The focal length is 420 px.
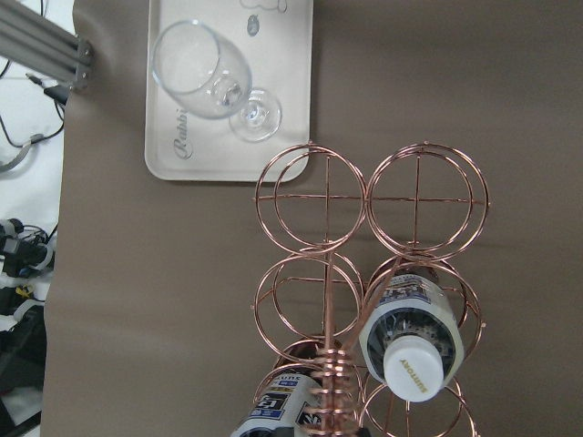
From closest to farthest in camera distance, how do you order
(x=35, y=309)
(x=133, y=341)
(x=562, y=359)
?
(x=562, y=359) < (x=133, y=341) < (x=35, y=309)

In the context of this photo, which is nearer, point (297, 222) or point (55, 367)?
point (297, 222)

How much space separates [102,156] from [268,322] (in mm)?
319

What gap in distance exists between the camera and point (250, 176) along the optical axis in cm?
53.7

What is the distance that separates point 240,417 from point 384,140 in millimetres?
391

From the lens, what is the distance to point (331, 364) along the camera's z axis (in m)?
0.24

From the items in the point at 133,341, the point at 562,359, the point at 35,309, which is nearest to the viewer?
the point at 562,359

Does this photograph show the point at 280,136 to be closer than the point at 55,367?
Yes

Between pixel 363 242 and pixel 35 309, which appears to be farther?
pixel 35 309

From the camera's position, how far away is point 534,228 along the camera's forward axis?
47.1 cm

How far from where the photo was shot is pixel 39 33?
0.51 m

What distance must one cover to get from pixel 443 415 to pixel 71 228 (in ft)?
1.76

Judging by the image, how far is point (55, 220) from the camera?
2.329 feet

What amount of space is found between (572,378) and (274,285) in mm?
348

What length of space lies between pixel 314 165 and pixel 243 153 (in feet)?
0.30

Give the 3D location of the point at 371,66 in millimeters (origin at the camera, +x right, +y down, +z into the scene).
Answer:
(95, -187, 510)

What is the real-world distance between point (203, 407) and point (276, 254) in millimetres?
223

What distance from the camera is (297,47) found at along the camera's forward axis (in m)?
0.53

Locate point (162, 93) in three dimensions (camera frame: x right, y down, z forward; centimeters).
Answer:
(-17.2, -17.0, 56.3)

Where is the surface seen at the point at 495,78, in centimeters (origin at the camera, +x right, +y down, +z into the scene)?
(23.1, -16.2, 48.0)

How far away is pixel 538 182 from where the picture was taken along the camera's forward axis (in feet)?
1.54

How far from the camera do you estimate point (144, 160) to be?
0.57 m

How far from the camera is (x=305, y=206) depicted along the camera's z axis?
0.53 meters
